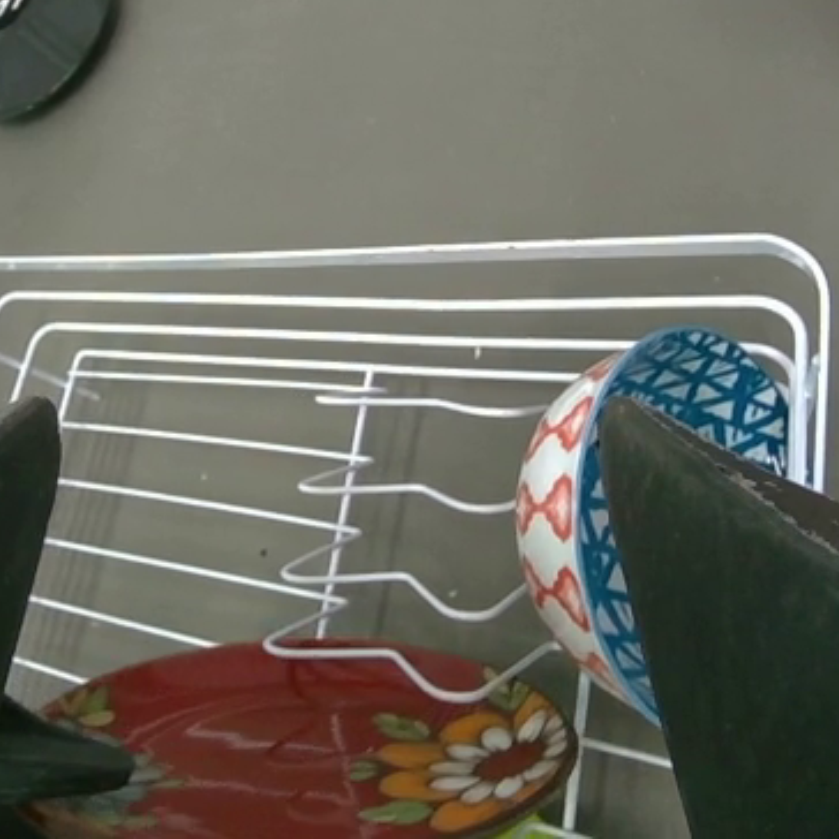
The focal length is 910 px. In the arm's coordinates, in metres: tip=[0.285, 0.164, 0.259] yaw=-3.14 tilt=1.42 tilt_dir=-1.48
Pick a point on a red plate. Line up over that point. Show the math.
Red plate: at (254, 745)
Where the gripper would land: (547, 565)
Offset right in the picture ≈ -0.094 m
Offset up in the picture ≈ -0.041 m
Picture right, in the arm's axes = (cos(yaw), sin(yaw)) = (cos(-3.14), sin(-3.14)) = (-1.000, -0.002)
Picture up, in the arm's axes = (-sin(yaw), cos(yaw)) = (0.002, -1.000)
Move = offset right × picture right + offset up × picture up = -0.094 × (-1.000, -0.002) + (-0.041) × (0.002, -1.000) = (0.094, 0.041) m
New position = tip + move = (0.285, 0.164) + (0.094, 0.041) = (0.379, 0.205) m
Distance to move = √(0.094² + 0.041²) = 0.103 m
Already lined up (within 0.02 m)? 0.103 ≥ 0.02, so no
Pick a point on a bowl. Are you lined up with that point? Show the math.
Bowl: at (697, 376)
Where the gripper would land: (547, 565)
Offset right in the picture ≈ 0.044 m
Offset up in the picture ≈ 0.062 m
Picture right, in the arm's axes = (cos(yaw), sin(yaw)) = (cos(-3.14), sin(-3.14)) = (-1.000, -0.002)
Picture up, in the arm's axes = (-sin(yaw), cos(yaw)) = (0.002, -1.000)
Move = offset right × picture right + offset up × picture up = 0.044 × (-1.000, -0.002) + 0.062 × (0.002, -1.000) = (-0.044, -0.062) m
New position = tip + move = (0.285, 0.164) + (-0.044, -0.062) = (0.241, 0.102) m
Distance to move = √((-0.044)² + (-0.062)²) = 0.076 m
Lined up (within 0.02 m)? 0.076 ≥ 0.02, so no
